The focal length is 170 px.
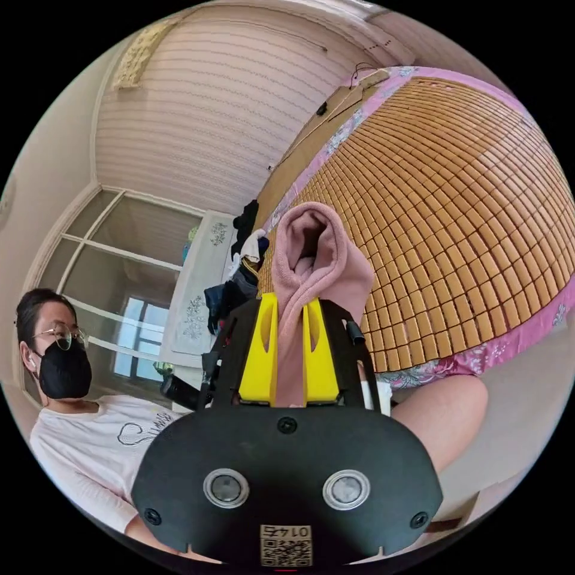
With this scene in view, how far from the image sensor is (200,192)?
1645 mm

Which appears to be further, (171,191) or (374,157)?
(171,191)

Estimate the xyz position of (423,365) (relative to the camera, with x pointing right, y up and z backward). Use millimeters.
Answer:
(209, -111, -193)

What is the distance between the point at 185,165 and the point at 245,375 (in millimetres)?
2204

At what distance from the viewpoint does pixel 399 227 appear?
0.910 feet

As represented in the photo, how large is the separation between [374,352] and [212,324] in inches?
46.96

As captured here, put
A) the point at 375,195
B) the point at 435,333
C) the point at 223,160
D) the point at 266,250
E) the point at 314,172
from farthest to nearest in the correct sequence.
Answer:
the point at 223,160, the point at 266,250, the point at 314,172, the point at 375,195, the point at 435,333

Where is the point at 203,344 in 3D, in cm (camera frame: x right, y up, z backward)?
(-72.8, -43.7, -129.2)

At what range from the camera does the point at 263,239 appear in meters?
0.97

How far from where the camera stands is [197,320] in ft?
4.41

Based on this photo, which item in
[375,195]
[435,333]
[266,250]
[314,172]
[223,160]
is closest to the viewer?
[435,333]

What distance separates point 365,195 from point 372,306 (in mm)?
298

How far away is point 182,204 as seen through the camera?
1762mm

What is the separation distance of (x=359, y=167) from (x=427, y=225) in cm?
32.9

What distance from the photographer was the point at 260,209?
1.41m

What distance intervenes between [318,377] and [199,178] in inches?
86.78

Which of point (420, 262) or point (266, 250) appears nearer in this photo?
point (420, 262)

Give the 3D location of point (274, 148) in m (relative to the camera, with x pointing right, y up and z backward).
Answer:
(-0.136, 1.386, -1.250)

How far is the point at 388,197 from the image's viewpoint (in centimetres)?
30.8

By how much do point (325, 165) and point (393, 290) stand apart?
63.4cm

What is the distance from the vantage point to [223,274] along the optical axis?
1.59m

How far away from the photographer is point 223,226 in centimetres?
181.4

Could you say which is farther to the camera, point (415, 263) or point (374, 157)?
point (374, 157)
